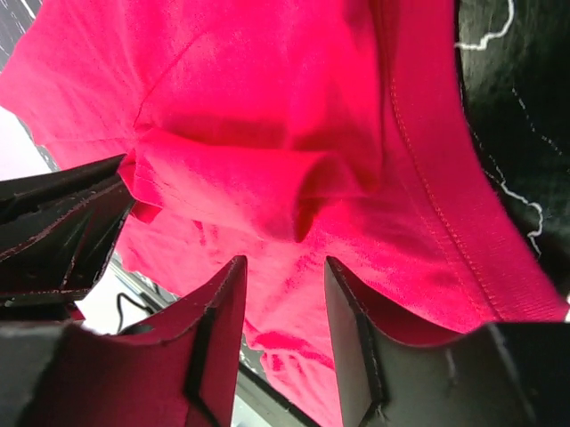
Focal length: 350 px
I need to know: is point (546, 125) nearer the camera than point (384, 98) is? Answer yes or no.

yes

I need to know: is point (166, 255) nearer the camera than point (501, 20) is? Answer yes or no.

no

I need to know: is point (173, 47) nearer the camera than point (308, 324) is? Answer yes or no.

yes

depth from camera for point (360, 232)
Measure in centimetres.

15.6

how far is point (546, 125) from point (360, 232) in real life
Measure in centimetres.

8.2

